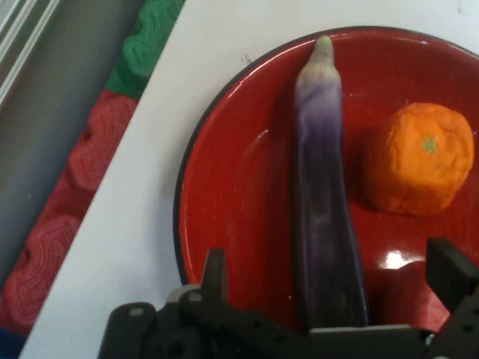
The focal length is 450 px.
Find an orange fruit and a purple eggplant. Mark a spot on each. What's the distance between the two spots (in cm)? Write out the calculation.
Orange fruit: at (420, 158), depth ≈ 25.0 cm
Purple eggplant: at (324, 224), depth ≈ 25.1 cm
Difference in the image plane ≈ 6.4 cm
Depth difference = 25.1 - 25.0 = 0.1 cm
Distance = sqrt(difference in the image plane^2 + depth difference^2) = sqrt(6.4^2 + 0.1^2) = 6.4 cm
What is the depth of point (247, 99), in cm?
28.6
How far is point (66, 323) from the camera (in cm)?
26.5
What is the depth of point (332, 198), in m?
0.256
